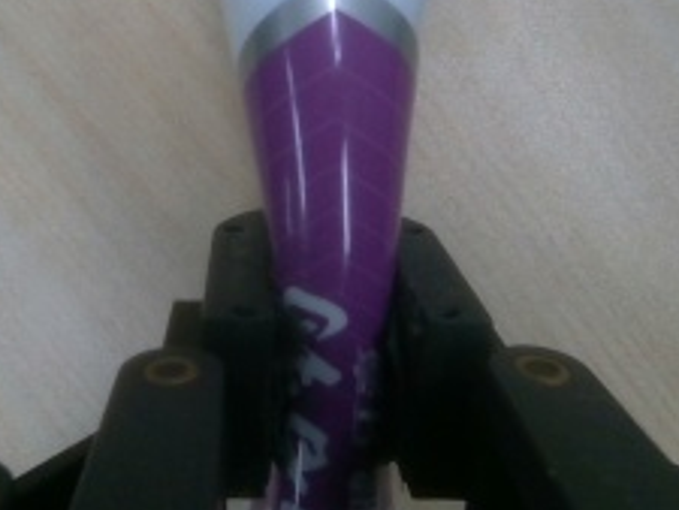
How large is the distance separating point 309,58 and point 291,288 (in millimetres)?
27

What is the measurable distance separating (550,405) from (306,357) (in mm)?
27

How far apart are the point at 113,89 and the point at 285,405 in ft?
0.196

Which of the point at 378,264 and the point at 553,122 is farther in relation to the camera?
the point at 553,122

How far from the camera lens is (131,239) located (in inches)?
4.37

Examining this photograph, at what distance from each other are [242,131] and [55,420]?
0.064 m

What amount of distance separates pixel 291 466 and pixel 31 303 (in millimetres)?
60

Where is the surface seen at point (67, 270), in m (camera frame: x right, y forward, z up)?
(-0.048, 0.111, -0.003)

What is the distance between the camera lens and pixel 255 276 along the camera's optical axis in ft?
0.263

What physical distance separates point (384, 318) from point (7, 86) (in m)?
0.074

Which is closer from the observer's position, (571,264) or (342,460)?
(342,460)

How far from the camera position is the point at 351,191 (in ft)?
0.247

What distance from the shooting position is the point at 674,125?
0.112m

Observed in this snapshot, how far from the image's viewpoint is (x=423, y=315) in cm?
7.5

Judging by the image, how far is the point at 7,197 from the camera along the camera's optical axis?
0.107m

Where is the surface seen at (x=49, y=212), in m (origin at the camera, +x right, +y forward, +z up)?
(-0.050, 0.109, 0.007)

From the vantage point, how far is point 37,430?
0.118 metres

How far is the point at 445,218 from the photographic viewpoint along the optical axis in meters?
0.114

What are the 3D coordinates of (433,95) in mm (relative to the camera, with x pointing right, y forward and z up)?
(15, 108, 26)

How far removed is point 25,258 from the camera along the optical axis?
4.34 inches

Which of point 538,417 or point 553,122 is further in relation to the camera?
point 553,122
